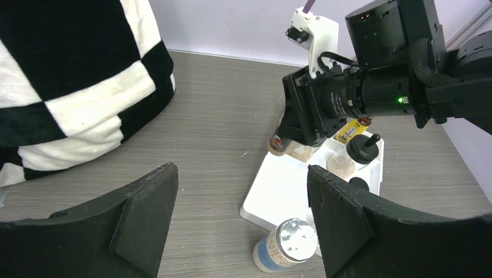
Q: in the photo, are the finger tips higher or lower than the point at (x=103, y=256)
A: Higher
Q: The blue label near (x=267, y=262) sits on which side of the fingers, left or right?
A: right
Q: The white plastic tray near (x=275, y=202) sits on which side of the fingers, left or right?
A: right
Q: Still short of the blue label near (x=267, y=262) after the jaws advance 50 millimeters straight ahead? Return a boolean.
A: False
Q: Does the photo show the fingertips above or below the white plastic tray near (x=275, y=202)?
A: Above
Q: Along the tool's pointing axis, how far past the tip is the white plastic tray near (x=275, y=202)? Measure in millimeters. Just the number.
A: 155
